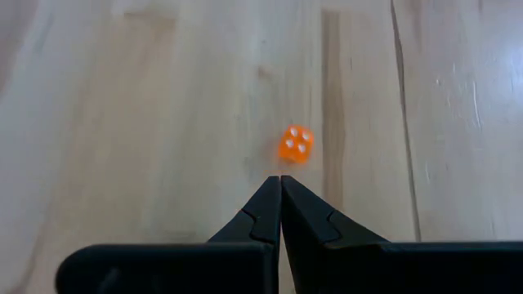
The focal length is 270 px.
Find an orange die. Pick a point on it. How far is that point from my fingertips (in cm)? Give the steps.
Where the fingertips would meet: pixel (285, 192), depth ≈ 10.9 cm
Orange die: pixel (295, 149), depth ≈ 13.2 cm
Forward = object depth - fingertip depth = 13.2 - 10.9 = 2.3 cm
Right of the fingertips ≈ 0.7 cm
Down from the fingertips ≈ -1.7 cm
Straight-line distance = √(forward² + right² + down²) = √(2.3² + 0.7² + (-1.7)²) = 2.9 cm
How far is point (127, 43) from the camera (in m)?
0.16
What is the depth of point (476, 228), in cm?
12.8
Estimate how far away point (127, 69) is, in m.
0.16
